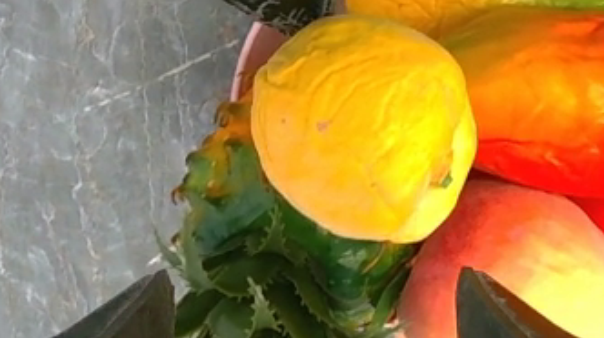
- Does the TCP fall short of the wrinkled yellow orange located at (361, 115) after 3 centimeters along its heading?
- yes
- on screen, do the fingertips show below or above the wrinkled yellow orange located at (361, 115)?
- below
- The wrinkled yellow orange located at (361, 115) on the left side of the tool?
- no
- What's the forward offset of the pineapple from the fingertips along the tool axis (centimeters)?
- 4.0 centimeters
